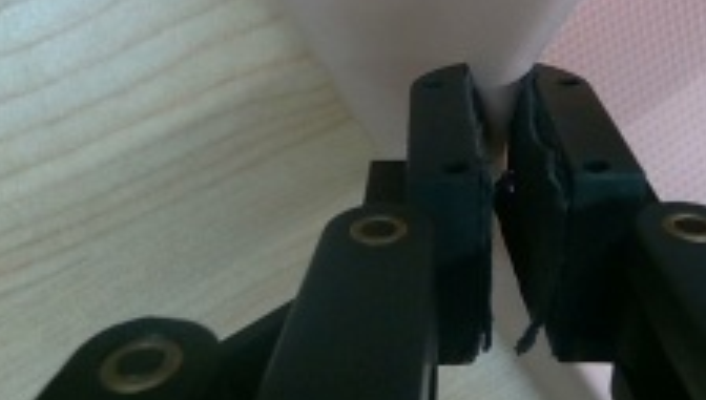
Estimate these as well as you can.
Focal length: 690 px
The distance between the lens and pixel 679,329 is 2.5 in.
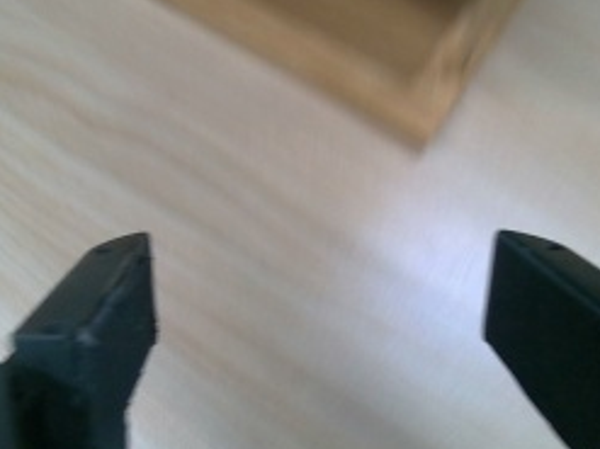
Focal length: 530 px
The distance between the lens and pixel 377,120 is 9.3 in.
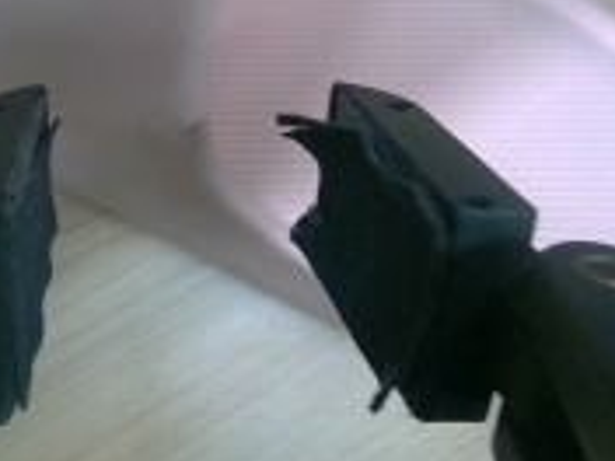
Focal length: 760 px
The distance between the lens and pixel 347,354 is 7.5 in.
